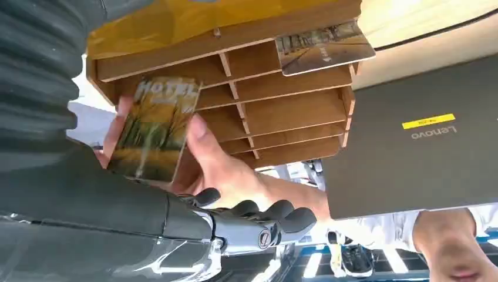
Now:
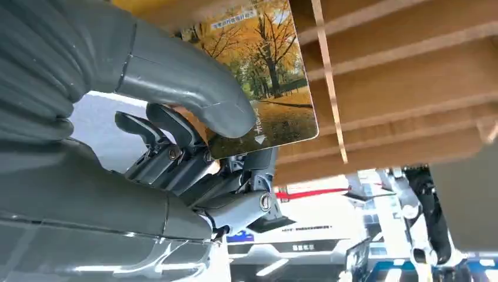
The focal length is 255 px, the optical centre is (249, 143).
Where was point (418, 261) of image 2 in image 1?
[331, 242]
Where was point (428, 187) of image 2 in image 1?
hidden
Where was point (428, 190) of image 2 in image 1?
hidden
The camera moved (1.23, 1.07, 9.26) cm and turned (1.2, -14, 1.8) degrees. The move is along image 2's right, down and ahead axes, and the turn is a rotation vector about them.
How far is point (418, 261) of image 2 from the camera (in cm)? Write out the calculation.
In image 1: (331, 242)
Lens distortion: small
Corrected for the turn = (331, 242) rotated by (-1.2, 14, -1.8) degrees = (412, 257)
Shift in x = 412 - 418 = -6 px, too small to triangulate
Estimated depth ≈ 160.6 cm
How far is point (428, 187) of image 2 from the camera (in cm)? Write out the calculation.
In image 1: hidden, so can't triangulate
Estimated depth ≈ 175.5 cm
